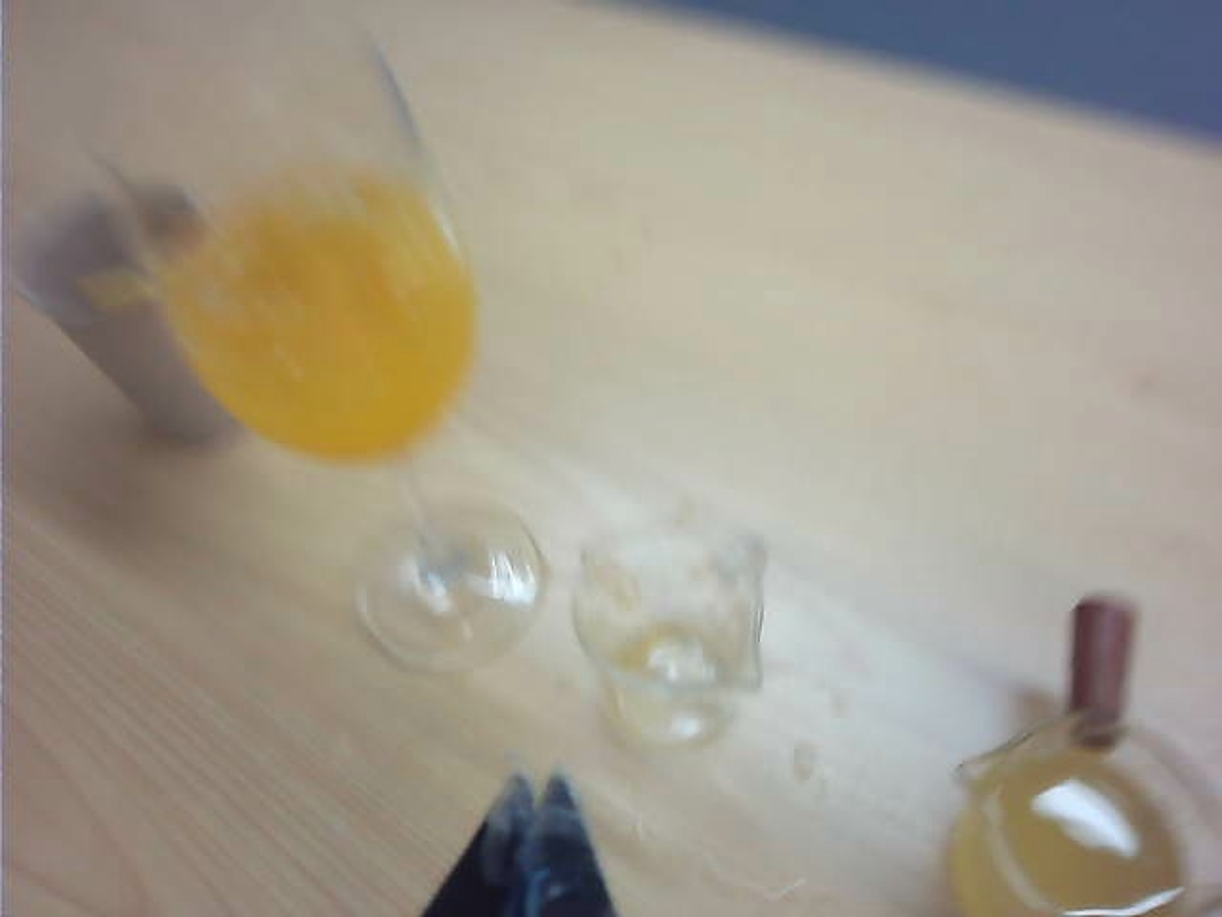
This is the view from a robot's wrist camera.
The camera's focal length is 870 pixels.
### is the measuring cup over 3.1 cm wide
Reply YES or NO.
YES.

